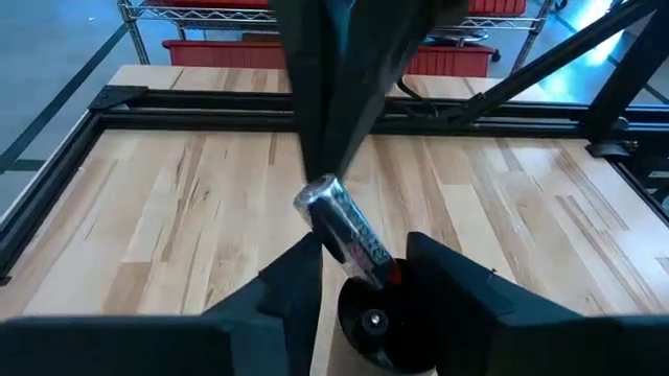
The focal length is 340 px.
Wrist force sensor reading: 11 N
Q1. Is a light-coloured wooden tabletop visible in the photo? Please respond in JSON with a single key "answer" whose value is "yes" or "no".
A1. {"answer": "yes"}

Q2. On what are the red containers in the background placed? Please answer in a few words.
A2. On a metal wire rack

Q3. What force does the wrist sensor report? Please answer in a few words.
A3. 11 N

Q4. How far away does the surface at x=221, y=220 sit from the point where this was shot, in centimeters? Roughly is fine.
A4. About 36 centimetres.

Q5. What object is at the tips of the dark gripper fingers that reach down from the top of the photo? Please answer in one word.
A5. Battery

